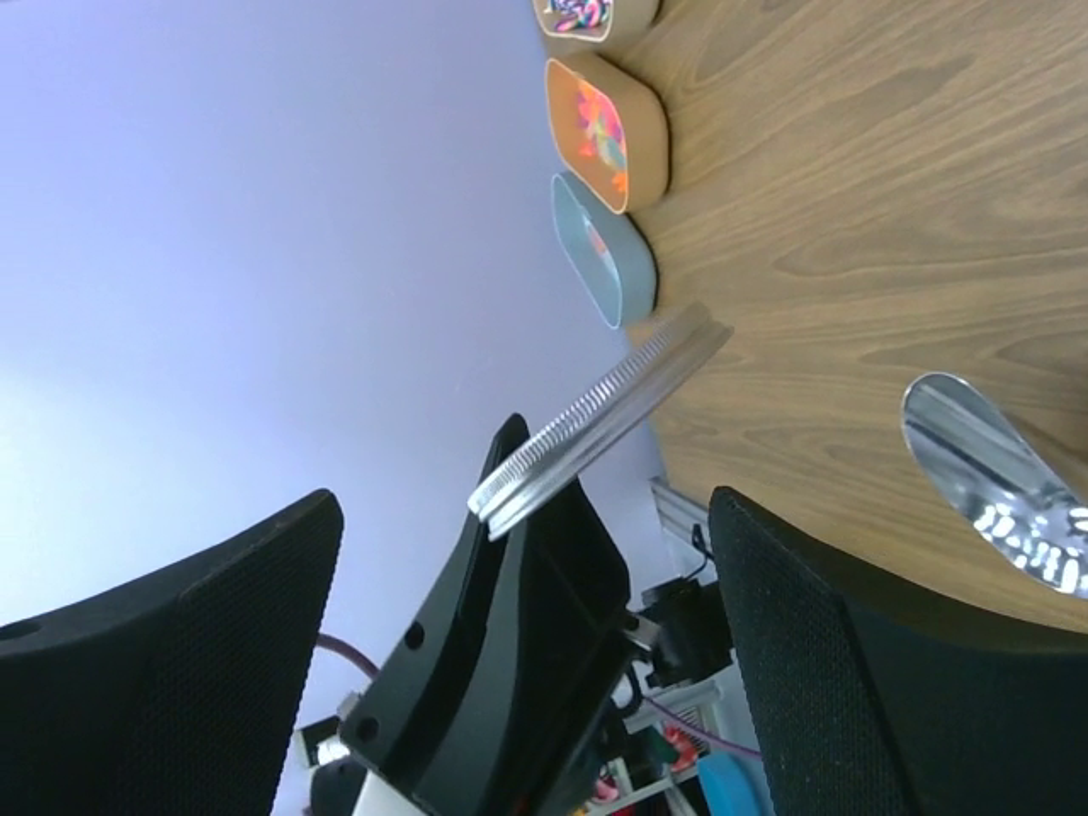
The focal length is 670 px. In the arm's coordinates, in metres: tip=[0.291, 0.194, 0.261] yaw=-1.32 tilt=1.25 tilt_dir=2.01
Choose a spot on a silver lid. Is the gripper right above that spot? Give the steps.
Silver lid: at (655, 369)
Going straight down, the gripper lands at: (540, 493)
Offset right in the picture ≈ -0.012 m, ignoring height (the point only appears right of the landing spot because of the viewpoint)
Offset up in the picture ≈ 0.019 m
Picture right, in the arm's axes = (cos(yaw), sin(yaw)) = (cos(-1.32), sin(-1.32)) = (0.248, -0.969)
Picture up, in the arm's axes = (-sin(yaw), cos(yaw)) = (0.969, 0.248)
Move = offset right × picture right + offset up × picture up = -0.012 × (0.248, -0.969) + 0.019 × (0.969, 0.248) = (0.015, 0.016) m
Target = tip + move = (0.291, 0.194) + (0.015, 0.016) = (0.306, 0.210) m
Length of the move = √(0.015² + 0.016²) = 0.022 m
Lined up (within 0.02 m)? 0.022 ≥ 0.02, so no
